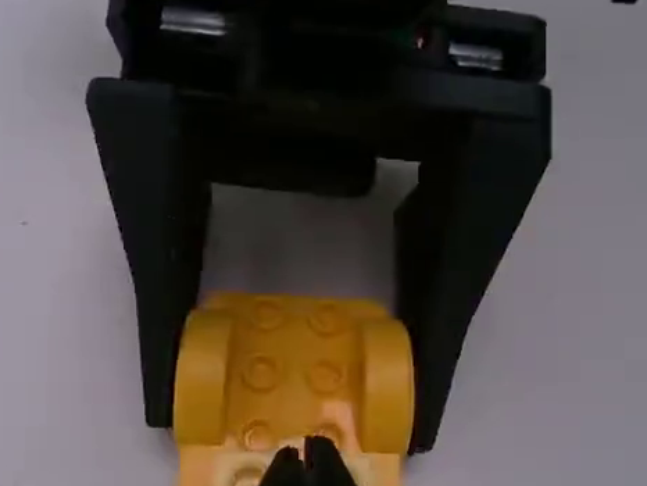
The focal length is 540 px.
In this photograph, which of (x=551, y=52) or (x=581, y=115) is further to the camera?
(x=551, y=52)

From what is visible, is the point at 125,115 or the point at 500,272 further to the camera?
the point at 500,272

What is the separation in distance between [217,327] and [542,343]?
0.102 m

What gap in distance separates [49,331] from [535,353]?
0.479ft

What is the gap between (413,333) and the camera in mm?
134

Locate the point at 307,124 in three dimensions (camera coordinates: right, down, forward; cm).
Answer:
(-0.4, -2.9, 13.5)

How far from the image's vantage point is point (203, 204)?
0.537 feet

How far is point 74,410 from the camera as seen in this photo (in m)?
0.142

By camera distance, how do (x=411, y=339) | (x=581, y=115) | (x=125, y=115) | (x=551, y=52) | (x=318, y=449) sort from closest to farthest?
(x=318, y=449)
(x=125, y=115)
(x=411, y=339)
(x=581, y=115)
(x=551, y=52)

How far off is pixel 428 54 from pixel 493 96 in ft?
0.055

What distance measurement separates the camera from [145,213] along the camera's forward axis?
0.116 metres

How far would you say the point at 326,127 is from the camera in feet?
0.443

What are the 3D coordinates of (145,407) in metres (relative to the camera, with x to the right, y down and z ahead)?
(-0.045, 0.041, 0.131)

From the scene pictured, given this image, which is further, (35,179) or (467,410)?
(35,179)

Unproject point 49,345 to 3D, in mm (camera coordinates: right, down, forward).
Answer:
(-79, 29, 152)

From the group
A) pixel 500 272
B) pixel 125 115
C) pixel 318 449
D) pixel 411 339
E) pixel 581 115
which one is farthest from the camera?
pixel 581 115

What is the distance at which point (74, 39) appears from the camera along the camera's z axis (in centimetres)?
23.0

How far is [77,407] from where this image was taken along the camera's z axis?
0.142m

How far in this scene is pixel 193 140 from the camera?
0.438ft

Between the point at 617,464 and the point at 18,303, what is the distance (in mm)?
179

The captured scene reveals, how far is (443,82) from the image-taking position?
0.382 ft

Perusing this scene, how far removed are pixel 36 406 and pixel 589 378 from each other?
16.0 centimetres
